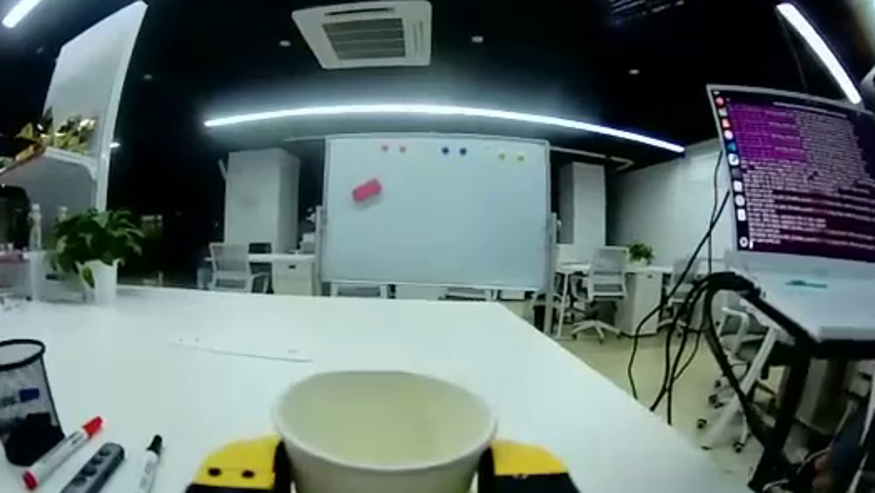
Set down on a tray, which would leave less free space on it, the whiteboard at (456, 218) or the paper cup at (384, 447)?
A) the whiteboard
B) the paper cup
A
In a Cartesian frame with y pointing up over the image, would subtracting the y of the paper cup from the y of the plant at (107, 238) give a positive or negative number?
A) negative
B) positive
B
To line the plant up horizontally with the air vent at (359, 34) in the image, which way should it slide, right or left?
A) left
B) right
B
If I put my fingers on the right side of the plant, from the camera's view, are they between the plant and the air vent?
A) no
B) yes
B
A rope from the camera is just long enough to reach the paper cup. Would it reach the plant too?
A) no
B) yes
A
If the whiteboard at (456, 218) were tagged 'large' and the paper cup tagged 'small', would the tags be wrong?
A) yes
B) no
B
